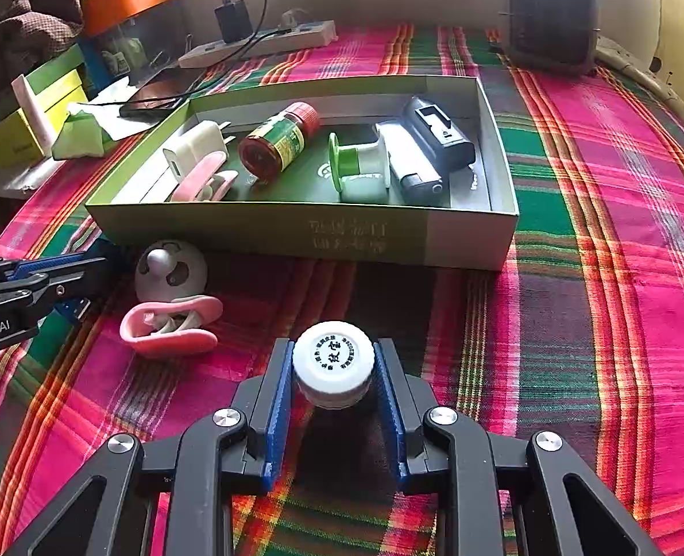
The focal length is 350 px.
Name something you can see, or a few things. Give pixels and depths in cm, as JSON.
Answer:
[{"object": "white-capped bottle", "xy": [333, 363], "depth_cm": 10.9}]

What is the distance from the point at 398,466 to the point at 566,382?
86 mm

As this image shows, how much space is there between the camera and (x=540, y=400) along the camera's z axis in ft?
0.369

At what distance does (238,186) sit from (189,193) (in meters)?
0.039

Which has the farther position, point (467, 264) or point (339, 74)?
point (339, 74)

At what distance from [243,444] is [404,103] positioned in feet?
0.781

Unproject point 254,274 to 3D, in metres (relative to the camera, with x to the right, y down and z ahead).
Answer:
(-0.043, -0.001, 0.170)

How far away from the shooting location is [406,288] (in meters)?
0.154

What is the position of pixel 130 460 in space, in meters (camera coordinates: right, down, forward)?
(-0.045, 0.041, 0.059)

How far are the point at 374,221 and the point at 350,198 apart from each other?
0.186 feet

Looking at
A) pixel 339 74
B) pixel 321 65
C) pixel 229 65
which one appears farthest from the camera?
pixel 229 65

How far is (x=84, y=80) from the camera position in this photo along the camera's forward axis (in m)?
0.450

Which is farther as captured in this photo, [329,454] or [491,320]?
[491,320]

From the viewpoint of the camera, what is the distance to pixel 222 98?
0.839 feet

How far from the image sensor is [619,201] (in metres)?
0.166

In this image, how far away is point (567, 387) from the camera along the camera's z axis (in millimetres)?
113

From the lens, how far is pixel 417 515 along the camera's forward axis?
9.6 cm

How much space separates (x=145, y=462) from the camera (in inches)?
2.56
